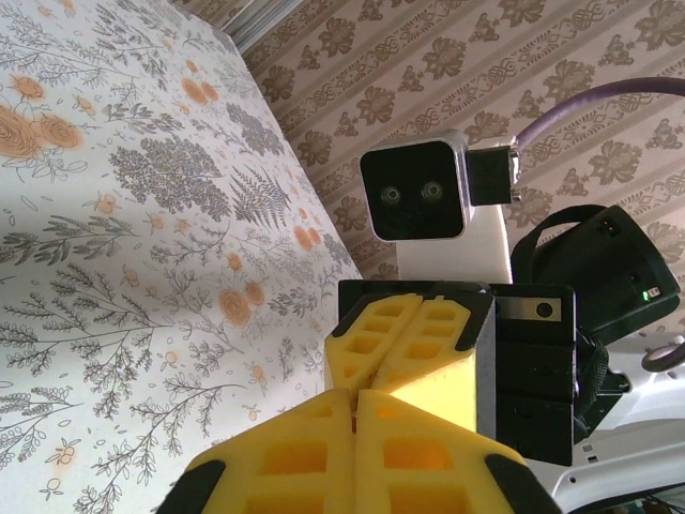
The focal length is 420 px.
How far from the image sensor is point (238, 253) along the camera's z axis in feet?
1.47

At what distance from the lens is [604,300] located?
21.2 centimetres

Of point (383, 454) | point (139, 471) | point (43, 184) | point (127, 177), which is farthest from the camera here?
point (127, 177)

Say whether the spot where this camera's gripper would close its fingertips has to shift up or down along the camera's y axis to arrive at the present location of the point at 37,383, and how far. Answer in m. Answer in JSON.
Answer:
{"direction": "down", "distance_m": 0.036}

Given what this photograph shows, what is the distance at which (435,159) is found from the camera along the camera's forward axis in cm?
16.6

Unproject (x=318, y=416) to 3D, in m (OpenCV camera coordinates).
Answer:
(-0.005, 0.030, 0.078)

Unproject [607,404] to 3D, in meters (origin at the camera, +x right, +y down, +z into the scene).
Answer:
(0.169, 0.095, 0.266)

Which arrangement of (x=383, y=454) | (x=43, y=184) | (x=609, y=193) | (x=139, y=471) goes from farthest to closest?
(x=609, y=193) > (x=43, y=184) > (x=139, y=471) > (x=383, y=454)

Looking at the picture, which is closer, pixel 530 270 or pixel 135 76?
pixel 530 270

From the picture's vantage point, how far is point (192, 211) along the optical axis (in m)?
0.42

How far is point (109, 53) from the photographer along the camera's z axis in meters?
0.42

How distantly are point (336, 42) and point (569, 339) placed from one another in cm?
71.4

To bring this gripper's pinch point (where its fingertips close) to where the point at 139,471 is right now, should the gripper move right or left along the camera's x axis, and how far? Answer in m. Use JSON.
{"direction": "left", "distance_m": 0.128}

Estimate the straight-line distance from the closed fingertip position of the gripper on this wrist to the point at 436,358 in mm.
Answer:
34

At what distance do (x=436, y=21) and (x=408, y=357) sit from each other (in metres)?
0.70

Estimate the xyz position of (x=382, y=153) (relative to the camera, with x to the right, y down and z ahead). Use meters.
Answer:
(0.015, -0.043, 0.174)

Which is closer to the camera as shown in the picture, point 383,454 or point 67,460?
point 383,454

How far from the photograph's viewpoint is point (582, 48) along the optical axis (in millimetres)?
611

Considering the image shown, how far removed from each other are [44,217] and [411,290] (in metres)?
0.26

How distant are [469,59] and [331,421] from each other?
28.11 inches

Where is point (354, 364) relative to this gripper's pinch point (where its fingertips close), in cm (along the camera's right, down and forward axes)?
(0.1, -0.3, 2.8)

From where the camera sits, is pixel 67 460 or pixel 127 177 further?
pixel 127 177

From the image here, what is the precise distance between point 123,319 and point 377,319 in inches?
8.84

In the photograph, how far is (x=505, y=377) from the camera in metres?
0.17

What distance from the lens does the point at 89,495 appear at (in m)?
0.23

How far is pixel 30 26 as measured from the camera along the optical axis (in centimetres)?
35.1

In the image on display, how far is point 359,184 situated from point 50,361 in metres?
0.59
